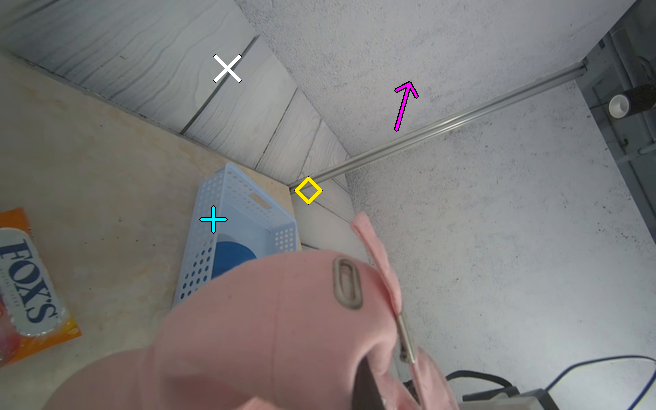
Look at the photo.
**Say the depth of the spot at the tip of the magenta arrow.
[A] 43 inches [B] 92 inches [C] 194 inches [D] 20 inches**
[D] 20 inches

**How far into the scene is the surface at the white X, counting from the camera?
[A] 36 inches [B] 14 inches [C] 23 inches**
[B] 14 inches

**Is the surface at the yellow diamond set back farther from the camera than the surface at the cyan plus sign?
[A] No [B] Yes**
[B] Yes

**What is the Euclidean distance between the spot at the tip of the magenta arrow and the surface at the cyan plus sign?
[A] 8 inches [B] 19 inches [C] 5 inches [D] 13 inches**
[B] 19 inches

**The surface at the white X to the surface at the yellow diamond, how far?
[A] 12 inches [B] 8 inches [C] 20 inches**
[C] 20 inches

